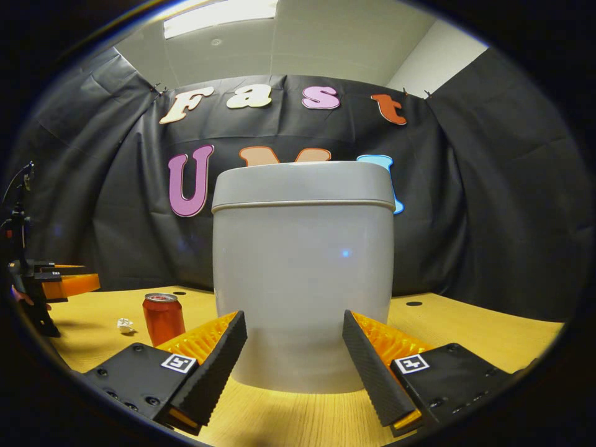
Prompt: Determine whether the surface at (159, 193) is located at a distance greater than 49 cm from the camera.
A) Yes
B) No
Response: A) Yes

Prompt: Determine whether the surface at (255, 247) is located at a distance greater than 7 cm from the camera.
A) No
B) Yes
Response: B) Yes

Prompt: Determine whether the surface at (235, 197) is located at a distance greater than 7 cm from the camera.
A) No
B) Yes
Response: B) Yes

Prompt: Determine whether the surface at (357, 302) is located at a distance greater than 9.8 cm from the camera.
A) No
B) Yes
Response: B) Yes

